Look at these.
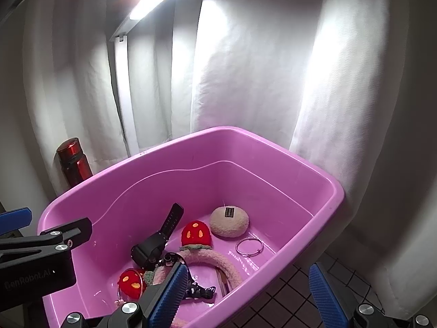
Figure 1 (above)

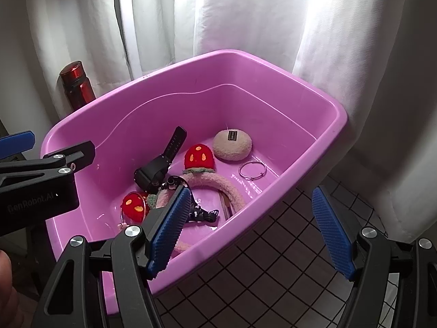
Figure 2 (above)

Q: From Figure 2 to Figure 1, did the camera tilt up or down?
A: Up.
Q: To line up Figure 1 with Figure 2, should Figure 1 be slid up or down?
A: Up.
